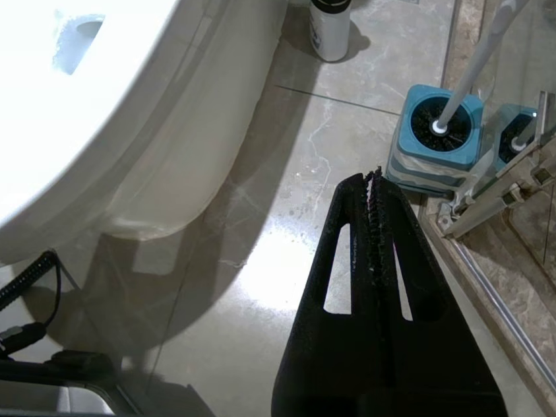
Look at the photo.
camera-to-spot at pixel (194,122) distance ... 21.2 in
distance from camera to the spot at pixel (214,196) ... 26.6 in
shallower of the spot at pixel (245,128) and the spot at pixel (272,352) ... the spot at pixel (272,352)
farther from lens, the spot at pixel (80,40) or the spot at pixel (96,318) ... the spot at pixel (96,318)
the spot at pixel (37,263) depth value ... 26.5 in
